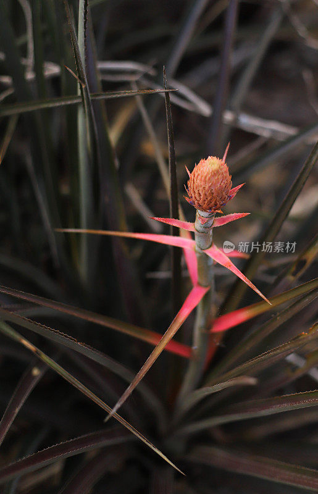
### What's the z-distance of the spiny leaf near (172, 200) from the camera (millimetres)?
Its depth is about 588 millimetres.

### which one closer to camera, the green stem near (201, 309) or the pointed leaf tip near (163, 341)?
Should be the pointed leaf tip.

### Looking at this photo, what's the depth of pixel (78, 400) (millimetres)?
About 868 millimetres.

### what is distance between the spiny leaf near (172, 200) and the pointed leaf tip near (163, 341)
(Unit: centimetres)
~16.1 centimetres

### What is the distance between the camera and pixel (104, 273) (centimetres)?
It's 87.3 centimetres away.

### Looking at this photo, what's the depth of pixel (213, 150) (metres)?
0.796 metres from the camera.

